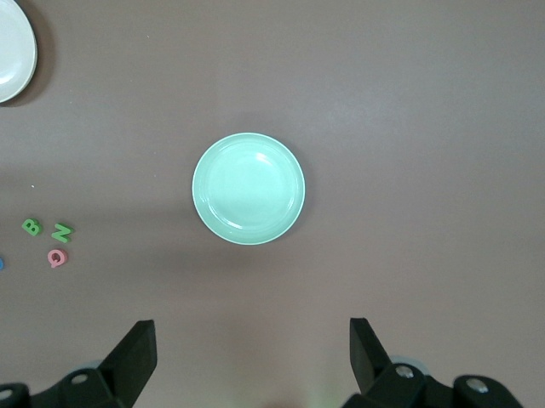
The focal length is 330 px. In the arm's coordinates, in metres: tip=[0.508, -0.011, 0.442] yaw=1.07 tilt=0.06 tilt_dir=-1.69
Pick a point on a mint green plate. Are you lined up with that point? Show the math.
Mint green plate: at (249, 188)
Spot straight below the gripper: (280, 204)
Gap right in the picture ≈ -0.058 m
Gap up in the picture ≈ 0.030 m
Picture right, in the arm's axes = (cos(yaw), sin(yaw)) = (cos(1.07), sin(1.07)) = (0.480, 0.877)
Picture up, in the arm's axes = (-sin(yaw), cos(yaw)) = (-0.877, 0.480)
Move = gap right * picture right + gap up * picture up = -0.058 * (0.480, 0.877) + 0.030 * (-0.877, 0.480) = (-0.054, -0.036) m
Goal = tip + move = (0.508, -0.011) + (-0.054, -0.036) = (0.454, -0.047) m
Distance to move = sqrt((-0.054)^2 + (-0.036)^2) = 0.065 m
Lined up (within 0.02 m)? 0.065 >= 0.02, so no
